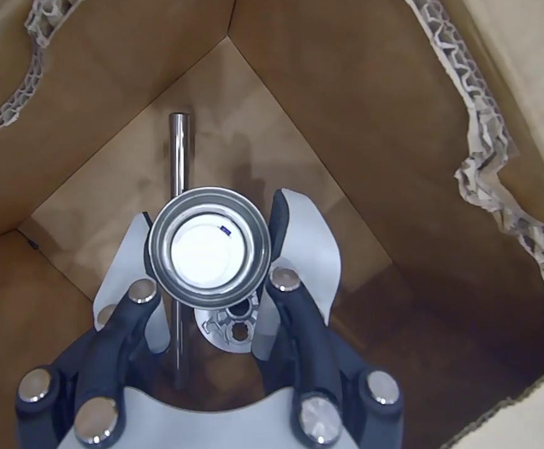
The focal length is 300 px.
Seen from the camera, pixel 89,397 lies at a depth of 6.0 cm.
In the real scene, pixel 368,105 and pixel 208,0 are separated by 8.8 cm, point to point.
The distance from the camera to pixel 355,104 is 14.5 cm.
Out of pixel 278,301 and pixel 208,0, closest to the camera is pixel 278,301.
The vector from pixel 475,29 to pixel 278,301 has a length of 9.2 cm.
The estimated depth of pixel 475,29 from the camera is 8.2 cm.
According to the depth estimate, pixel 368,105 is 13.7 cm from the camera.
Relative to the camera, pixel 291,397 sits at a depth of 6.8 cm.
